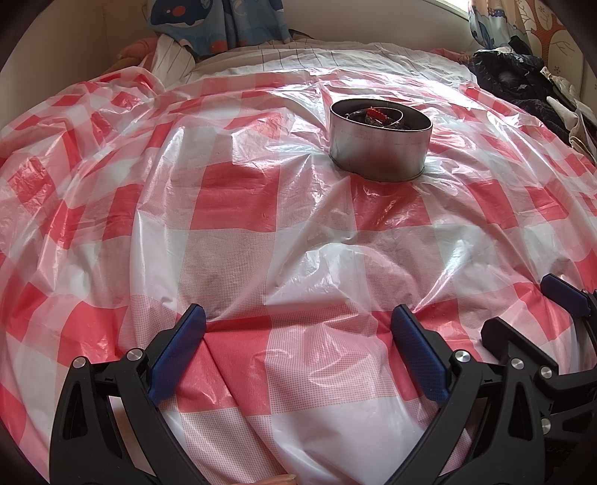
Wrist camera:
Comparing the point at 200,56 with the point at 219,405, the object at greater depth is the point at 200,56.
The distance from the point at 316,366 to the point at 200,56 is 95 centimeters.
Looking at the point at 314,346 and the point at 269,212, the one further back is the point at 269,212.
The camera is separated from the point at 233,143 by 17 centimeters.
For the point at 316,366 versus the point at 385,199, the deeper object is the point at 385,199.
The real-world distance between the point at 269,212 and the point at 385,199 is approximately 8 centimeters.
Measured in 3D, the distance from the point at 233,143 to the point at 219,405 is 18 centimeters.
